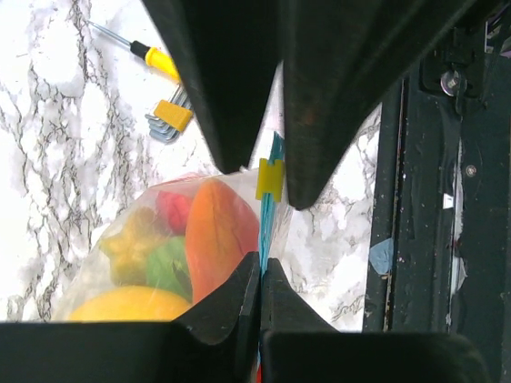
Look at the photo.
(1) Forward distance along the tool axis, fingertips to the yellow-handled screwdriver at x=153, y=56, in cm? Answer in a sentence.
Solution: Looking down the gripper's axis, the fingertips are behind the yellow-handled screwdriver at x=153, y=56 by 26.1 cm.
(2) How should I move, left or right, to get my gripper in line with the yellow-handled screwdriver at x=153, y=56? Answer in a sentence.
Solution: Relative to the gripper, the yellow-handled screwdriver at x=153, y=56 is on the left.
